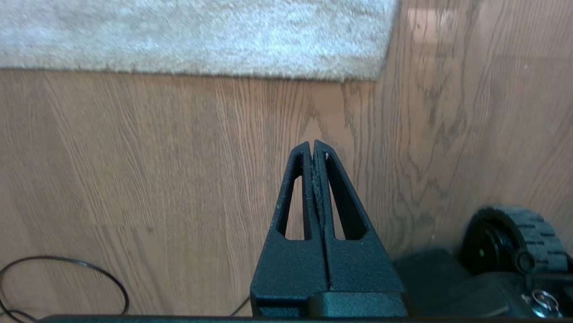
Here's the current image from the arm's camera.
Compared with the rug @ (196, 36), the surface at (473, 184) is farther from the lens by 9.7 centimeters.
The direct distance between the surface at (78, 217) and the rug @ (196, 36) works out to 40.8 centimeters.
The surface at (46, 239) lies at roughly 56.3 centimeters from the camera.
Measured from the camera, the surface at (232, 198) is 50.2 centimeters away.
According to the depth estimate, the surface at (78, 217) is 53.5 centimeters from the camera.
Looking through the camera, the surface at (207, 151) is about 46.3 centimeters away.
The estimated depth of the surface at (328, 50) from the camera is 36.9 centimeters.
